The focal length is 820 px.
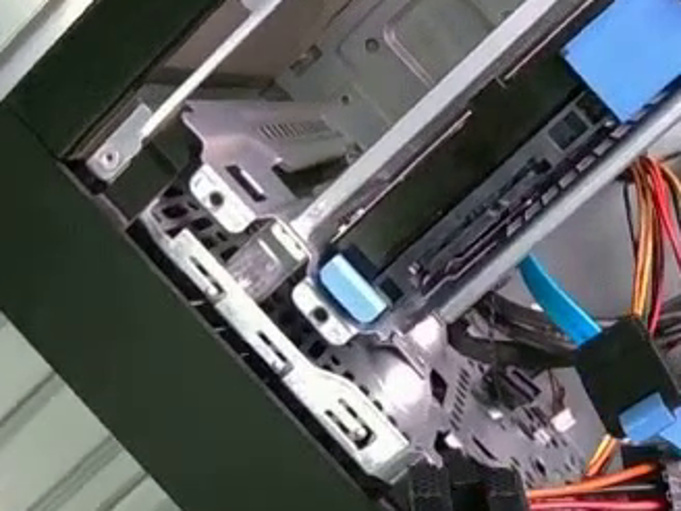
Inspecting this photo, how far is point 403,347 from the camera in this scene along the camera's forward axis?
0.236 m

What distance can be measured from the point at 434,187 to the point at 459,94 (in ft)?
0.072

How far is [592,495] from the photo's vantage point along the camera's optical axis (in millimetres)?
180

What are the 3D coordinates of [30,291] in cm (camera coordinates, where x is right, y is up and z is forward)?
(-6.9, -0.8, 19.1)

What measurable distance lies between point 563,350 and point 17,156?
172mm

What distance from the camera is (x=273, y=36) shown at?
0.271m

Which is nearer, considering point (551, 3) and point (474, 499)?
point (474, 499)

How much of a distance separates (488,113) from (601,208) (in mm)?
159

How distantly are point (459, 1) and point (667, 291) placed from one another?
0.140 meters

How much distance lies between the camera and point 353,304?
186 millimetres

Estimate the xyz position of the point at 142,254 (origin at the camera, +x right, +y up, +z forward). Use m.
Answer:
(-0.043, 0.001, 0.184)

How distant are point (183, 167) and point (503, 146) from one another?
7.1 cm

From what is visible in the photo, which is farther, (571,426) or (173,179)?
(571,426)

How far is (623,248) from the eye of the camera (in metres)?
0.323

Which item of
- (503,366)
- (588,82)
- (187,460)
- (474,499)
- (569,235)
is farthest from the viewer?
(569,235)

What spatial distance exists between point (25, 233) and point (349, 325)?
7.5 cm

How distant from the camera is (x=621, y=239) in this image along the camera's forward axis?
0.323m

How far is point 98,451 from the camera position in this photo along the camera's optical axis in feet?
1.310

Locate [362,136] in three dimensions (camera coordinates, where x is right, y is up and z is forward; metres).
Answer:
(0.009, 0.050, 0.338)

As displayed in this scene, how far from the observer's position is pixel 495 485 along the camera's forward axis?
13.8 centimetres

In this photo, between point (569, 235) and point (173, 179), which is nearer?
point (173, 179)

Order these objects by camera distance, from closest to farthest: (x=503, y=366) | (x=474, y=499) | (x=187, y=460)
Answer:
(x=474, y=499) < (x=187, y=460) < (x=503, y=366)

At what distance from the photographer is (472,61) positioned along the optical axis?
0.180 meters
